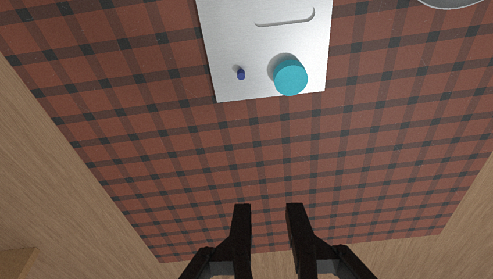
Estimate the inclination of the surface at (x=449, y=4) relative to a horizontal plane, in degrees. 81°
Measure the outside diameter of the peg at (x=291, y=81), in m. 0.05 m
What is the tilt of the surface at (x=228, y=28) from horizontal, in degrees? 0°
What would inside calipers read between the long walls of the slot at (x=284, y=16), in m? 0.02 m
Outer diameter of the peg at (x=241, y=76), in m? 0.01 m
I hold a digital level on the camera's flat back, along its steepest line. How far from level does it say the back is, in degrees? 41°
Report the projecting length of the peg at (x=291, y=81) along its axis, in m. 0.02 m
